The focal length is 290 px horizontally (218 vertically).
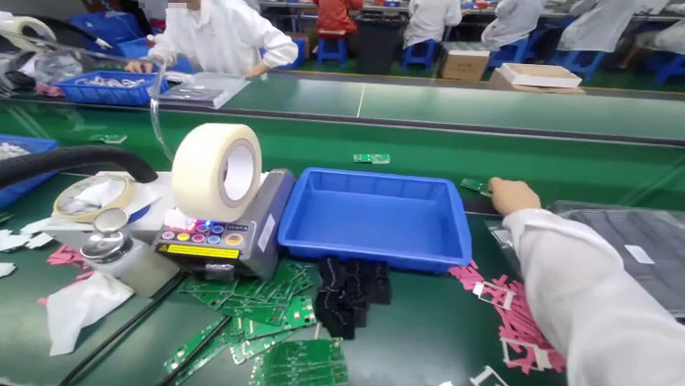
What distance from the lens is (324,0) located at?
8.692ft

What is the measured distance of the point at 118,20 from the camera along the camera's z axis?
2984 millimetres

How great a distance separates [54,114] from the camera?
98.5 centimetres

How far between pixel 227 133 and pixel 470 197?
1.595ft

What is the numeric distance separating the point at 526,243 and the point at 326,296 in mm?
264

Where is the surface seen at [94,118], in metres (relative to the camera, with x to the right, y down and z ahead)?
(-0.848, -0.337, 0.923)

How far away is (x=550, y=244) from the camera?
363mm

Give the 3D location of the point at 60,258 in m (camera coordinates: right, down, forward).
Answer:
(-0.402, 0.122, 0.424)

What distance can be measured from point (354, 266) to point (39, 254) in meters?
0.480

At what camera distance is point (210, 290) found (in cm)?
39.7

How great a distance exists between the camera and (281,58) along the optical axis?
109.6 cm

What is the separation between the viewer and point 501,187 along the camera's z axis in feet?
1.658

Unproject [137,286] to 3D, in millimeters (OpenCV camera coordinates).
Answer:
(-252, 150, 376)

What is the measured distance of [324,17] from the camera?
9.065 feet

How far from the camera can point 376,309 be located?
0.396 m
